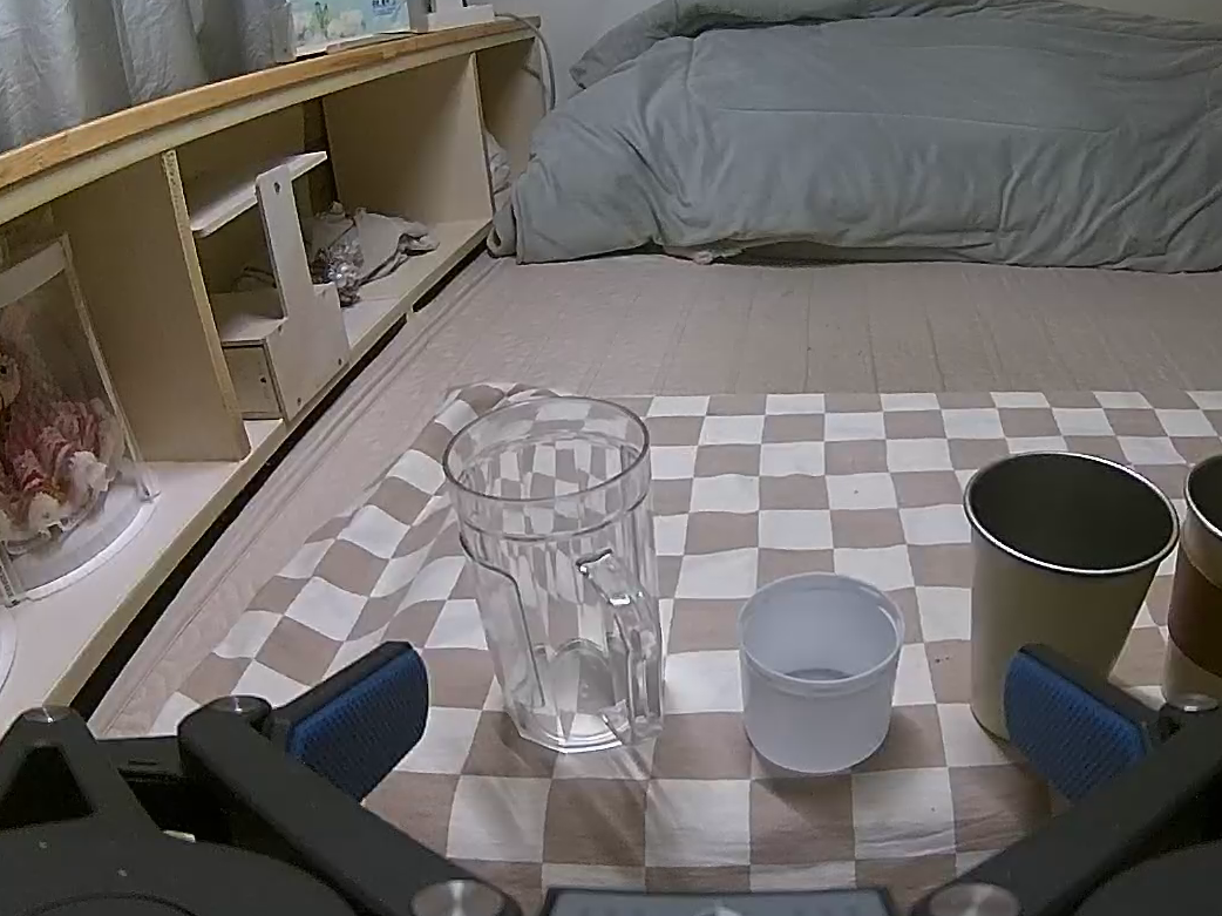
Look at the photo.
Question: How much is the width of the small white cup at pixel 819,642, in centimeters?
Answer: Looks like 6 cm.

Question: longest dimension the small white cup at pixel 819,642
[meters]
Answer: I'd guess 0.09 m.

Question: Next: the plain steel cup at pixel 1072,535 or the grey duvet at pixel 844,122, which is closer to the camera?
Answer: The plain steel cup is nearer.

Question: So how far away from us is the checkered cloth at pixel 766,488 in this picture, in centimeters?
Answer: Estimated at 53 cm.

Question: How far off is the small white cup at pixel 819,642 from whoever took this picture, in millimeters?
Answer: Depth: 368 mm.

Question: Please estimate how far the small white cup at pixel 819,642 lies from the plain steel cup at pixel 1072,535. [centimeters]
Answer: I get 12 cm.

